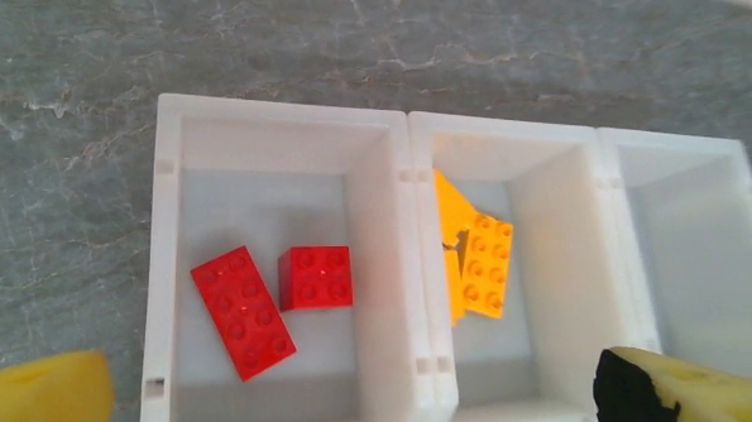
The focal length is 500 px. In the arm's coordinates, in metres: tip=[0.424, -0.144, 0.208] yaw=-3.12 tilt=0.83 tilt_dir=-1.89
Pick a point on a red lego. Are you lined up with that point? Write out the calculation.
Red lego: pixel (255, 339)
Spot straight below the gripper: (235, 363)
Error right in the image ≈ 0.009 m
Error up in the image ≈ 0.012 m
Image right, in the arm's axes = (cos(yaw), sin(yaw)) = (cos(-3.12), sin(-3.12)) = (-1.000, -0.022)
Image up, in the arm's axes = (-sin(yaw), cos(yaw)) = (0.022, -1.000)
Move = error right × image right + error up × image up = 0.009 × (-1.000, -0.022) + 0.012 × (0.022, -1.000) = (-0.009, -0.012) m
New position = tip + move = (0.424, -0.144) + (-0.009, -0.012) = (0.415, -0.156) m
Length of the move = √((-0.009)² + (-0.012)²) = 0.015 m
Lined up (within 0.02 m)? 0.015 < 0.02, so yes
